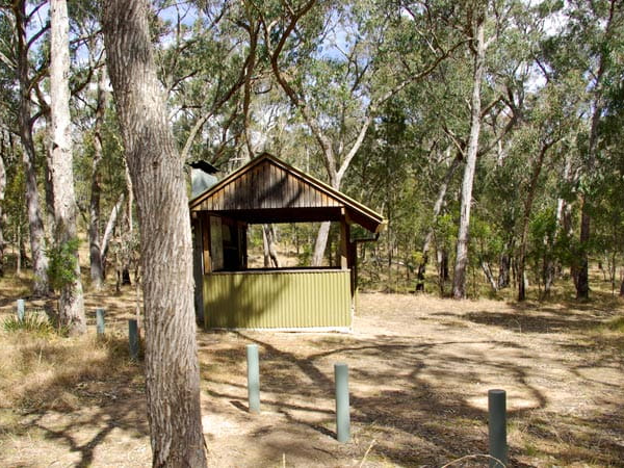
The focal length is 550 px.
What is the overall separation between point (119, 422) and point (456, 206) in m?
21.0

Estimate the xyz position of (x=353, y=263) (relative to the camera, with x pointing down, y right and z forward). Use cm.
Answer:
(89, 123, 1644)

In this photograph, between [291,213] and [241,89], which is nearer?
[291,213]

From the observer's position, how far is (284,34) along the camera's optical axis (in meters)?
14.8

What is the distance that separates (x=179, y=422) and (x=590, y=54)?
25188mm

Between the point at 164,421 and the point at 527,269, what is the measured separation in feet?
81.6

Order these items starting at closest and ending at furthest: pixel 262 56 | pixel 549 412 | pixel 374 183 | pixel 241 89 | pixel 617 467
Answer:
pixel 617 467 → pixel 549 412 → pixel 262 56 → pixel 241 89 → pixel 374 183

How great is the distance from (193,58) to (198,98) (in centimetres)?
328

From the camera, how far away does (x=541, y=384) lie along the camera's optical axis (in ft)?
26.3

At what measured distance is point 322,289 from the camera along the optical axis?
12514 mm

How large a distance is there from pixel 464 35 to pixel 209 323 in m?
15.7

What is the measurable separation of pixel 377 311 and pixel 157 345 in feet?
48.7

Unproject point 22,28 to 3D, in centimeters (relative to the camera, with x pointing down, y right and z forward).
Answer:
(-579, -816, 1513)

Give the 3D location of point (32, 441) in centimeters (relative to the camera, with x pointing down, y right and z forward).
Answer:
(208, -280, 539)

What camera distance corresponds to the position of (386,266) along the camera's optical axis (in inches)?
1408

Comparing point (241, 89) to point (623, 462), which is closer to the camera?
point (623, 462)

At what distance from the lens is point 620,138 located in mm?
15460

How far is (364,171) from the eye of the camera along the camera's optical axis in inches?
1077

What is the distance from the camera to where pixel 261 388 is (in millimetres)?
7840

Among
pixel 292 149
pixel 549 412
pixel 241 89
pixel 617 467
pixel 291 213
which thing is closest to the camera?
pixel 617 467

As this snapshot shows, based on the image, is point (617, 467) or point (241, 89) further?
point (241, 89)

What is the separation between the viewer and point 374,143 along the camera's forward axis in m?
26.7

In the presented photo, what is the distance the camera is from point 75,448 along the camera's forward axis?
5.23 m
